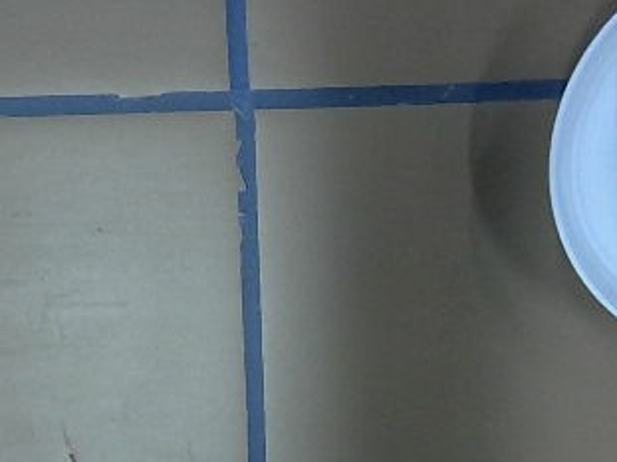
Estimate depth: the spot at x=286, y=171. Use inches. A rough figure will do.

19 in

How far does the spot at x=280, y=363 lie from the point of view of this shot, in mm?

496 mm

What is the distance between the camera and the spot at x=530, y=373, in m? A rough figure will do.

0.50 m

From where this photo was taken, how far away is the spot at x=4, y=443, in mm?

501 mm

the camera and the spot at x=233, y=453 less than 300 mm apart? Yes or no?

No

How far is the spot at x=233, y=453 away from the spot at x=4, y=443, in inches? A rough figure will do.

5 in

